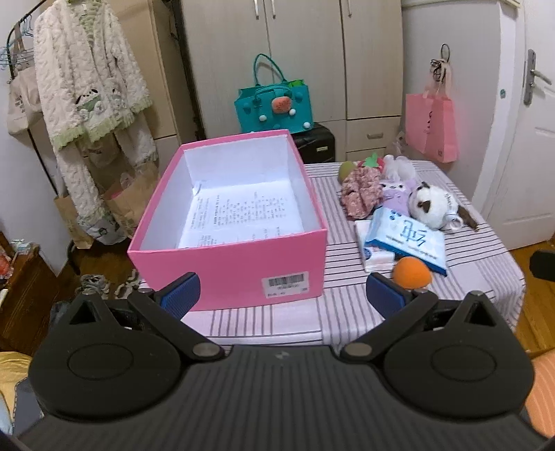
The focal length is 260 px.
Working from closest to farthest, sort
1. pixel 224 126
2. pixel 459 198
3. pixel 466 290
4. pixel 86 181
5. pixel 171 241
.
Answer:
1. pixel 466 290
2. pixel 171 241
3. pixel 459 198
4. pixel 86 181
5. pixel 224 126

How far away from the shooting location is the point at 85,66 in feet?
1.995

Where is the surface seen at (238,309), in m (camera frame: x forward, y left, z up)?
(0.289, 0.048, -0.112)

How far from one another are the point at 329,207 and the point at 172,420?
1.364ft

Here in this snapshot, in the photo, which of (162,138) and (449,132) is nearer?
(449,132)

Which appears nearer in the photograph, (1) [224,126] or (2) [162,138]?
(1) [224,126]

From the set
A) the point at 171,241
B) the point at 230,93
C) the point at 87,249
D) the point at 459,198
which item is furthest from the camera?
the point at 87,249

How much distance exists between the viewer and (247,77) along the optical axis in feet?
3.287

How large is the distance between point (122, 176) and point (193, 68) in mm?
601

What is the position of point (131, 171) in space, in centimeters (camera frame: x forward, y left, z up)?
(109.3, 71.3, 20.7)

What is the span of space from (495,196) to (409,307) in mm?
1105

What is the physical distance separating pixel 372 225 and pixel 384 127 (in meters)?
1.135

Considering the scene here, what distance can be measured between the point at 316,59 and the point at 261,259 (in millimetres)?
1075

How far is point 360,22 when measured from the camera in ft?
2.968

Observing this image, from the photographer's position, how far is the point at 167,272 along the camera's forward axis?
24.1 centimetres

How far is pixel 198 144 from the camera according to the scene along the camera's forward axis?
1.449 ft

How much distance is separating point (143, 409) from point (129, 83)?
1.192 meters

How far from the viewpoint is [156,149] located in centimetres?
123.0

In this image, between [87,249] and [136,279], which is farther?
[87,249]

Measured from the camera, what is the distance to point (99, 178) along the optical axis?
1.197 metres

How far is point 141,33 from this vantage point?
33.30 inches

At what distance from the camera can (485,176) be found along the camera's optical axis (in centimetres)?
73.7

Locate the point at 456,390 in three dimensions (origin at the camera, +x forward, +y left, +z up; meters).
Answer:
(0.034, -0.036, -0.036)
